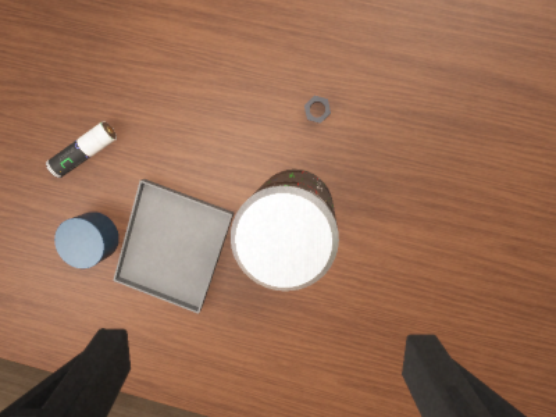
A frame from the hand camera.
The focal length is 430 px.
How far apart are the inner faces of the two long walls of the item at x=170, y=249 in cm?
8.3

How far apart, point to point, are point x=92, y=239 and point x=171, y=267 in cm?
7.4

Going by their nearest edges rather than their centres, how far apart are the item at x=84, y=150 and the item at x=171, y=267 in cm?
4.0

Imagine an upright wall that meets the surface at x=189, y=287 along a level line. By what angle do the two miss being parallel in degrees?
90

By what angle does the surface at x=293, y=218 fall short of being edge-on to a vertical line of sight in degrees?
90

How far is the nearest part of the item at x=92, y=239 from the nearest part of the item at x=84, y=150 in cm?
3.7

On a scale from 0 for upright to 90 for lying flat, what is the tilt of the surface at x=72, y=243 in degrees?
90

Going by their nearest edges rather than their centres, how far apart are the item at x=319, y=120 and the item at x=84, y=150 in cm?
16.4

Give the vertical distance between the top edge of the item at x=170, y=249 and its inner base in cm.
0.9

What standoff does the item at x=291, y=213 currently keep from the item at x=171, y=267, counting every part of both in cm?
2.1

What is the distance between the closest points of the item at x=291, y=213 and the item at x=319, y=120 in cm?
4.0

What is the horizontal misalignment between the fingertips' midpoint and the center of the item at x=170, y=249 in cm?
13.2

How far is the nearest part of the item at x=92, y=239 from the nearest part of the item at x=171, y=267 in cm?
0.8

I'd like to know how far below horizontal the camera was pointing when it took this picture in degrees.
79

